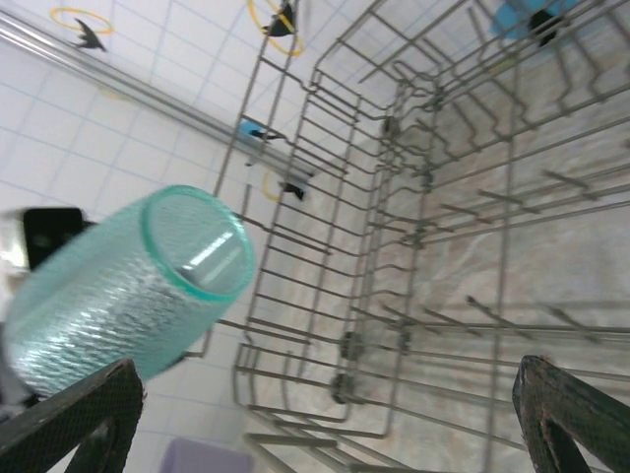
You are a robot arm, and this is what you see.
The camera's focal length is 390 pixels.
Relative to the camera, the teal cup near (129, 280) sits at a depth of 0.137 meters.
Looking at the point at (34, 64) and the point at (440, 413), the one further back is the point at (34, 64).
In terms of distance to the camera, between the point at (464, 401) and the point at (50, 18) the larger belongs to the point at (50, 18).
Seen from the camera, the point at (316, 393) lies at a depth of 0.549 meters.
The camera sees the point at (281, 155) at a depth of 0.871 meters.
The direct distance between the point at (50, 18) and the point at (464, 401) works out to 0.810 meters.
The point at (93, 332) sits 0.147 meters from the camera.
